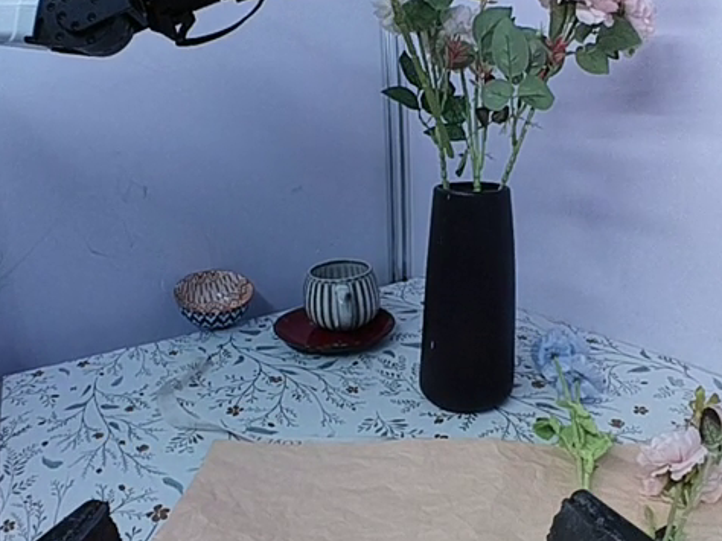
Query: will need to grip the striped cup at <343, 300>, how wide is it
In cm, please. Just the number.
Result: 9.3
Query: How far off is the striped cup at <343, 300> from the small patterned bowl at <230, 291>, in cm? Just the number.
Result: 23.3
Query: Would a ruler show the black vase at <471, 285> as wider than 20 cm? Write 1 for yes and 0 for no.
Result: 0
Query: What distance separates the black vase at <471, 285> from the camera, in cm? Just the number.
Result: 44.7
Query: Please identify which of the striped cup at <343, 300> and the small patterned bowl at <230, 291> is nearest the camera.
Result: striped cup
